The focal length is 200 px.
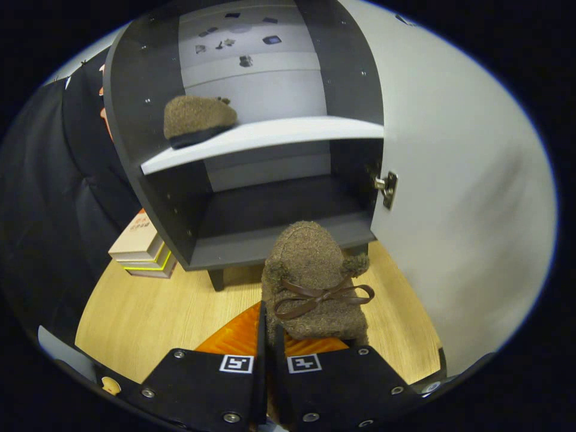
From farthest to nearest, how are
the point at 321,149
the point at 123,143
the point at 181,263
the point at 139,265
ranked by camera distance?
the point at 321,149 > the point at 139,265 > the point at 181,263 > the point at 123,143

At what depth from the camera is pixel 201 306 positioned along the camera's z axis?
0.326m

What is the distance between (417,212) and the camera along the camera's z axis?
0.630 ft

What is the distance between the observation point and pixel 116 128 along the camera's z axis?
14.0 cm

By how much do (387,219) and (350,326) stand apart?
20.7cm

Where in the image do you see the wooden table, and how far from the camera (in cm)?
(149, 312), 30.3 cm

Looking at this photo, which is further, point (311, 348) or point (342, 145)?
point (342, 145)

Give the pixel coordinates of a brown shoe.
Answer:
(312, 282)

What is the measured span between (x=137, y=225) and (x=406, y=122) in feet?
2.007

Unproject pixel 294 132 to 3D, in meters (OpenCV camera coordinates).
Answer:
(0.009, -0.107, 0.202)

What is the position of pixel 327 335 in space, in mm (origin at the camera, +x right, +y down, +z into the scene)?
(24, 76, 89)

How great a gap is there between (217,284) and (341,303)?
306 millimetres

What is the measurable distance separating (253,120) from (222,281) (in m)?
0.422

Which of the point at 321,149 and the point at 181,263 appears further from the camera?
the point at 321,149

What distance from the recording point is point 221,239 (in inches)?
13.06

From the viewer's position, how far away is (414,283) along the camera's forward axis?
7.89 inches

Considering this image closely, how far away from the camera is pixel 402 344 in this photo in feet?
0.721

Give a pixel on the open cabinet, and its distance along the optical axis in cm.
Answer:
(251,180), 50.2 cm

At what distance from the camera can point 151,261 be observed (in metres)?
0.351

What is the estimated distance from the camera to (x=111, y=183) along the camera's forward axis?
542 mm
